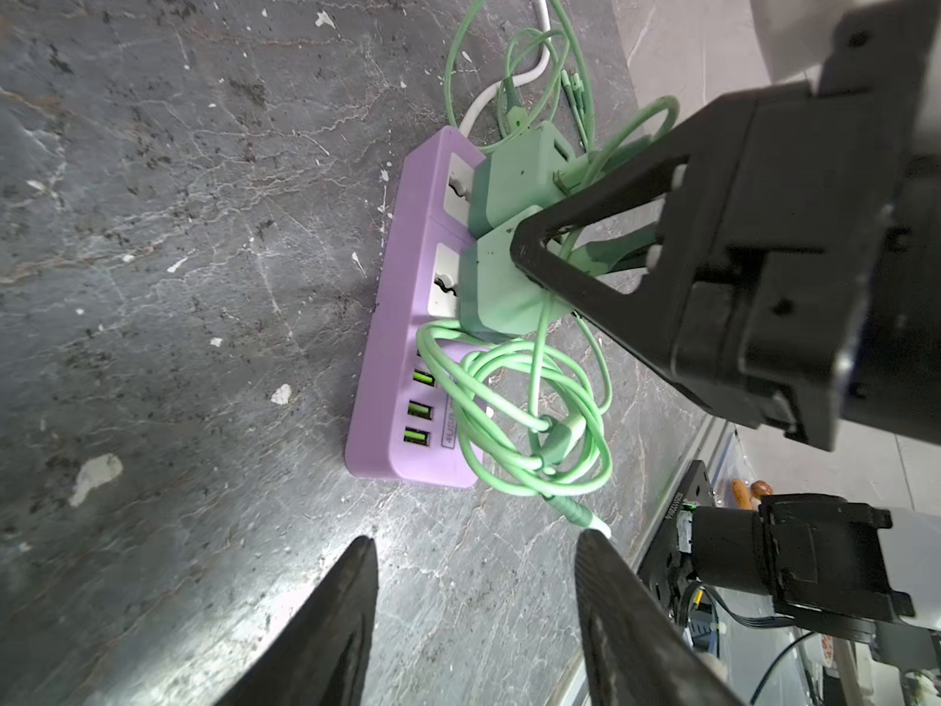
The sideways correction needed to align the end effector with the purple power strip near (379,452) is four centimetres to the left.
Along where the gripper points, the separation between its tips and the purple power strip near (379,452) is five centimetres.
